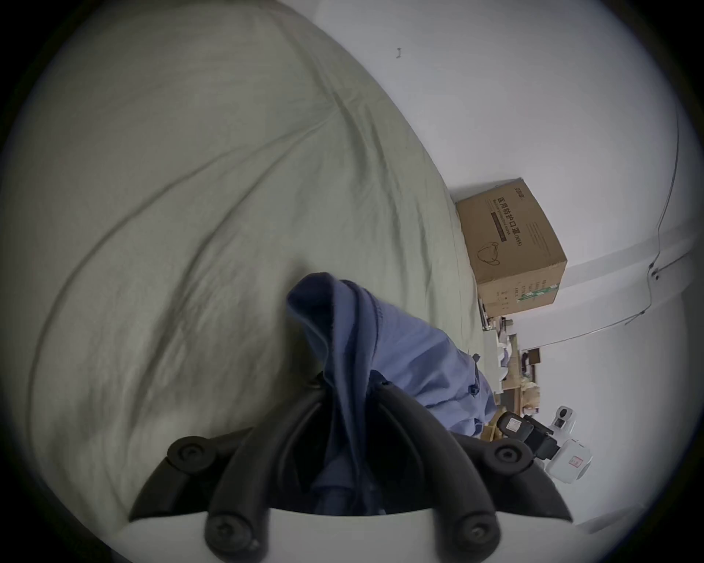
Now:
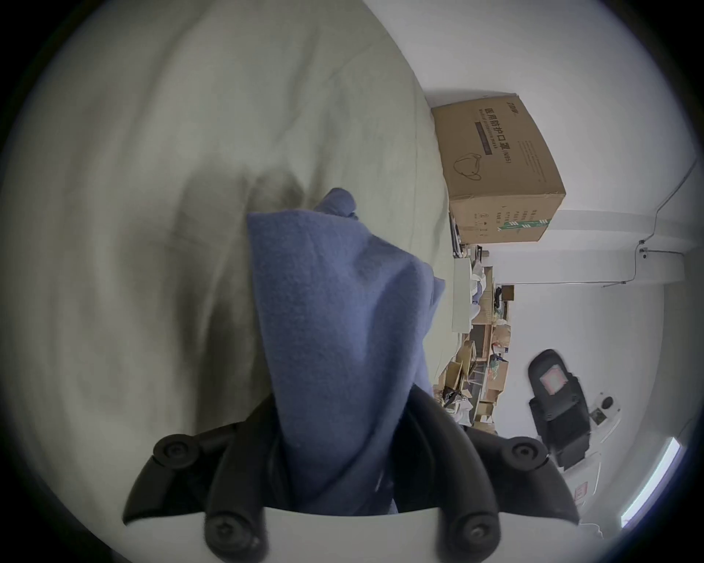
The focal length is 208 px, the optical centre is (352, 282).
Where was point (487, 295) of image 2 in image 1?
[514, 361]
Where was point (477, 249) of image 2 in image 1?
[501, 320]
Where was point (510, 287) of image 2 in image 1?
[536, 350]
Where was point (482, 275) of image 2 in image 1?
[507, 343]
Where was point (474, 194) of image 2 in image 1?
[495, 277]
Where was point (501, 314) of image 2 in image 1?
[530, 377]
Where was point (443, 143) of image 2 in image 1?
[467, 235]
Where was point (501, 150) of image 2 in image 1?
[513, 235]
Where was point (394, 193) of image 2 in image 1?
[453, 298]
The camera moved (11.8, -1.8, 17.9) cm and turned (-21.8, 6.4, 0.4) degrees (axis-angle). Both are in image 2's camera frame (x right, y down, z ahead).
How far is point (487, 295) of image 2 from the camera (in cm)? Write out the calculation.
In image 1: (514, 361)
Lens distortion: too large to triangulate
Depth ≈ 156.9 cm
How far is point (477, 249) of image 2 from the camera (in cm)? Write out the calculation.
In image 1: (501, 320)
Lens distortion: too large to triangulate
Depth ≈ 149.1 cm
